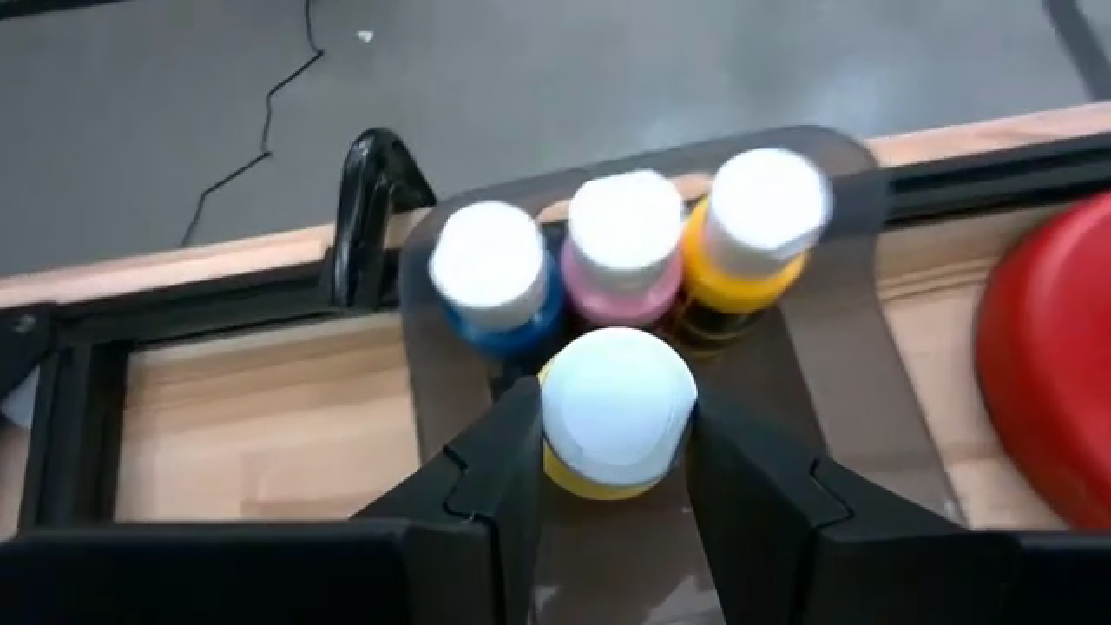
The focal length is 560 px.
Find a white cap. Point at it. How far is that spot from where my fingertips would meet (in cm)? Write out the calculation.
Where the fingertips would meet: pixel (611, 415), depth: about 11.0 cm
White cap: pixel (618, 393), depth: about 9.7 cm
Forward = object depth - fingertip depth = 9.7 - 11.0 = -1.3 cm
Right of the fingertips: about 0.0 cm
Down from the fingertips: about -0.6 cm
Total distance = sqrt(forward^2 + right^2 + down^2) = sqrt((-1.3)^2 + 0.0^2 + (-0.6)^2) = 1.4 cm
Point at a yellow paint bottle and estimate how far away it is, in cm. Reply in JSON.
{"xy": [754, 228], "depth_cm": 12.8}
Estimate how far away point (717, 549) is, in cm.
8.2
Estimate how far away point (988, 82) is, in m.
1.220
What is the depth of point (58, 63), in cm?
140.7
